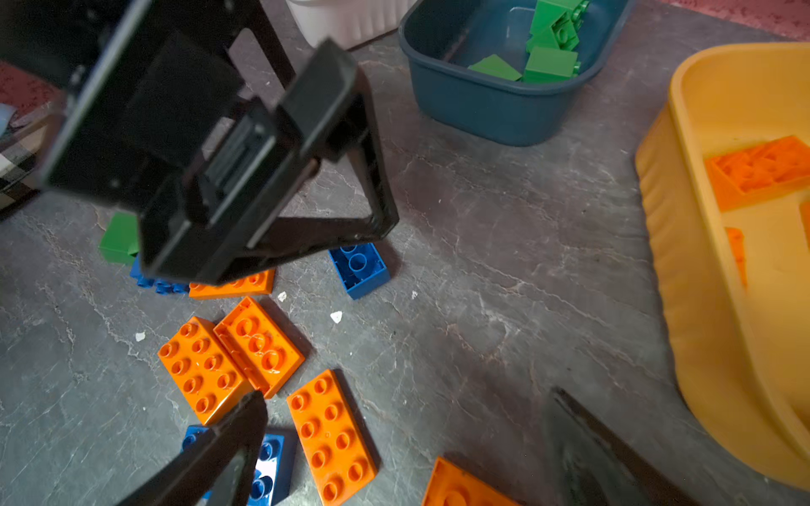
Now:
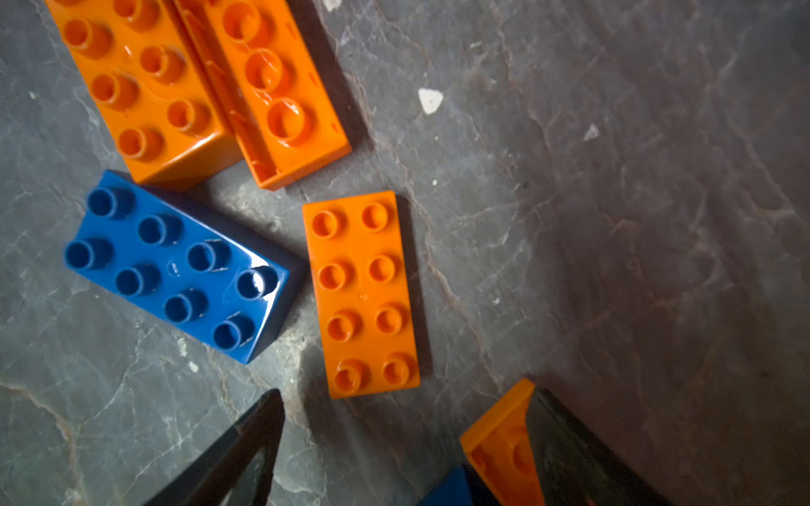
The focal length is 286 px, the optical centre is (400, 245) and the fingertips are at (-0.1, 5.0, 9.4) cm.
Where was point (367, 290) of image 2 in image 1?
[328, 428]
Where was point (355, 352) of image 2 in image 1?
[330, 470]
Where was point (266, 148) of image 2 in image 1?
[263, 378]
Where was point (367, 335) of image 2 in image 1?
[334, 456]
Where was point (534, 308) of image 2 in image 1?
[426, 395]
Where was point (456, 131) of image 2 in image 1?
[353, 324]
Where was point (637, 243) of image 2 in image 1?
[460, 333]
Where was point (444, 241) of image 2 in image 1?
[365, 382]
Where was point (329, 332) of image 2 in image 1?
[313, 464]
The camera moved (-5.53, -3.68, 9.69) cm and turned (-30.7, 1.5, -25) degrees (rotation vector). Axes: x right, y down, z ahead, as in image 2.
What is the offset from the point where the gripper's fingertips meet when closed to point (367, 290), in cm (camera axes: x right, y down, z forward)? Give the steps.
In image 1: (328, 428)
Lens distortion: small, but non-square pixels can throw off triangulation
Depth ≈ 9.6 cm
Right of the camera = (x - centre x) × depth / focal length = (367 - 400) × 9.6 / 286 = -1.1 cm
Down from the camera = (y - centre y) × depth / focal length = (290 - 245) × 9.6 / 286 = 1.5 cm
Offset = (right, down, depth) - fingertips = (-1.1, 1.5, 9.6) - (-0.1, 5.0, 9.4) = (-1.0, -3.5, 0.2) cm
Between the fingers? no
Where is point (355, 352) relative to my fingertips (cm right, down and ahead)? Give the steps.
In image 1: (330, 470)
Lens distortion: small, but non-square pixels can throw off triangulation
Depth ≈ 9.6 cm
Right of the camera ≈ -1.5 cm
Down from the camera ≈ 3.4 cm
Offset = (right, down, depth) - fingertips = (-1.5, 3.4, 9.6) - (-0.1, 5.0, 9.4) = (-1.4, -1.6, 0.2) cm
Between the fingers? maybe
